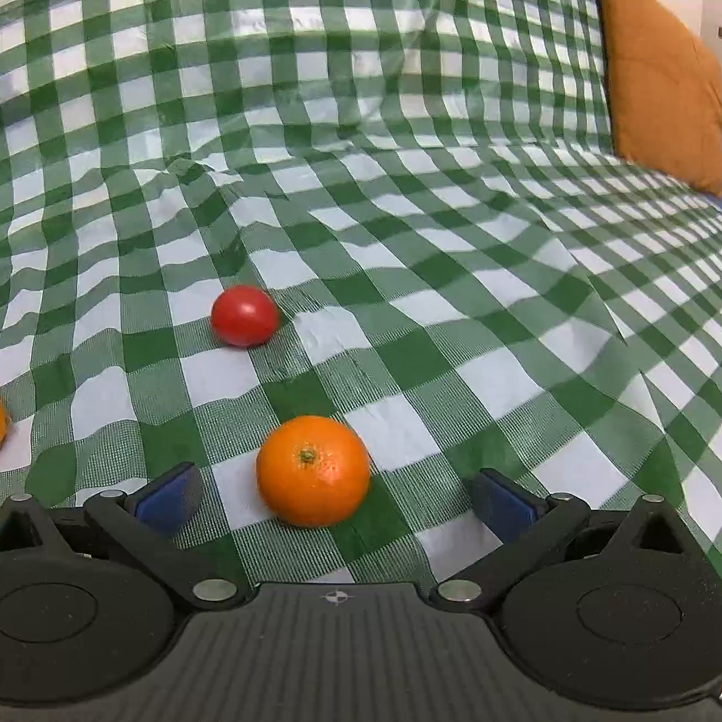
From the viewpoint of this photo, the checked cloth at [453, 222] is 27.9 centimeters away.
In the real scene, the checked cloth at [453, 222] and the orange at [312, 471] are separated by 22.7 centimeters, point to point.
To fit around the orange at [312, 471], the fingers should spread 3.7 centimeters.
